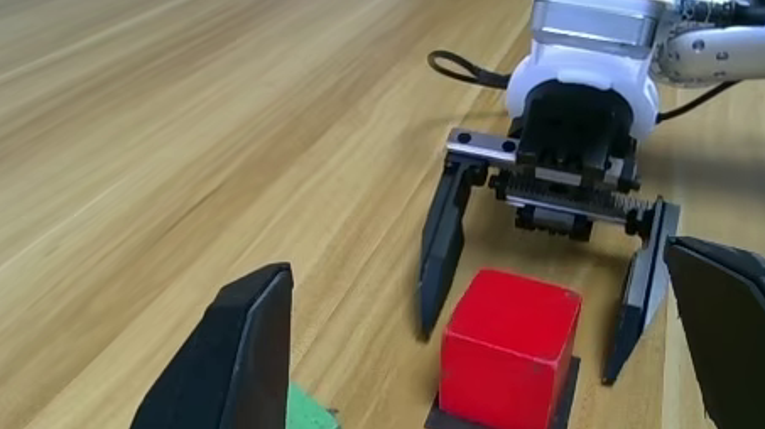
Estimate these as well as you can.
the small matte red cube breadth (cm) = 4.1
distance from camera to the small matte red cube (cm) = 22.1
